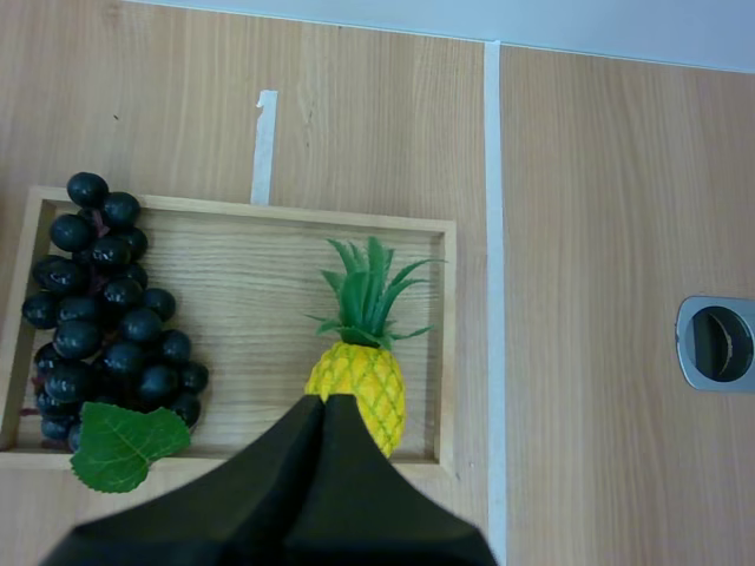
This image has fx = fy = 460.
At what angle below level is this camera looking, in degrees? 79 degrees
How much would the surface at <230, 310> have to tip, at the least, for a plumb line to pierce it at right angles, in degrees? 0 degrees
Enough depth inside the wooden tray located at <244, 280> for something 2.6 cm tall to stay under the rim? No
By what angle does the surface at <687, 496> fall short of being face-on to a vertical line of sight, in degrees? 0 degrees
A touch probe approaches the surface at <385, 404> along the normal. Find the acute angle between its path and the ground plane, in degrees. 59 degrees
